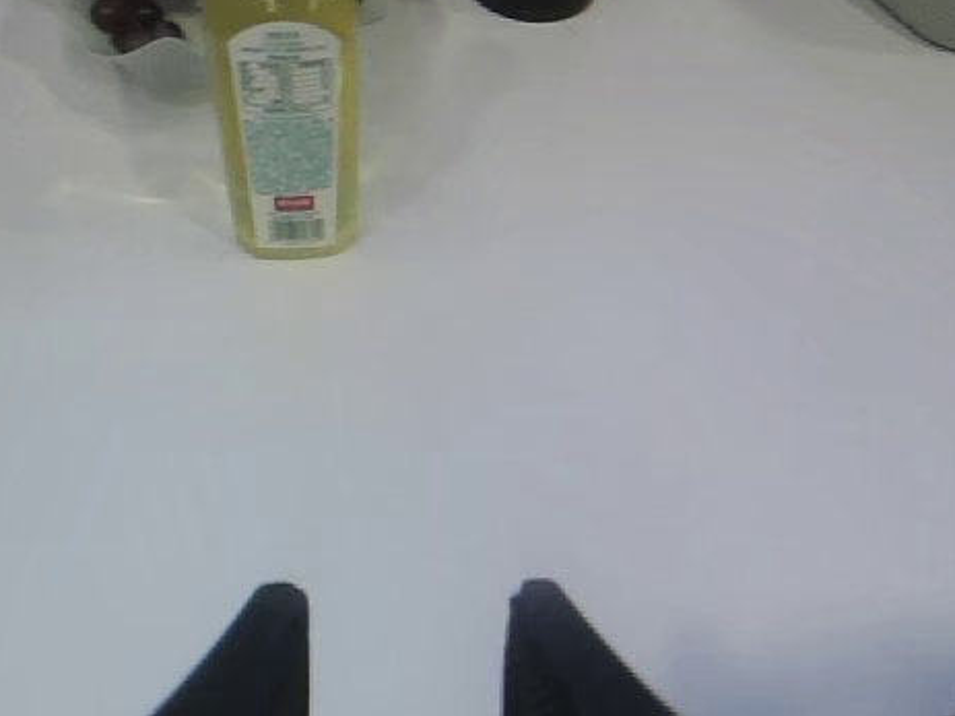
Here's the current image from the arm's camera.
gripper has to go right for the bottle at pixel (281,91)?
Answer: Nope
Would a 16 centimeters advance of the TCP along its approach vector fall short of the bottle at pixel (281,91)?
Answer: Yep
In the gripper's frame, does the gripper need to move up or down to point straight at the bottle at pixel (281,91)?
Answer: Up
